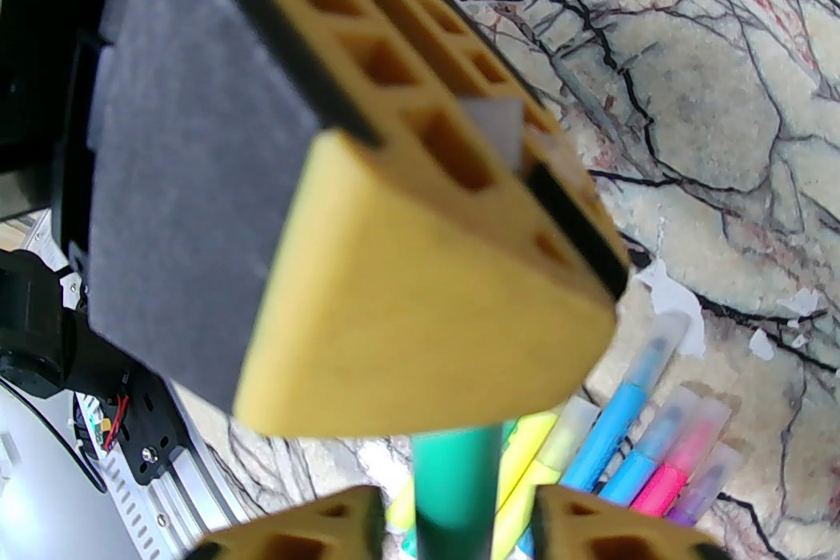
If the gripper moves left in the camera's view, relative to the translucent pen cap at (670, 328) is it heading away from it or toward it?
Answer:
away from it
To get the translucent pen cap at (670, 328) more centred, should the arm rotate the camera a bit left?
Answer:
no
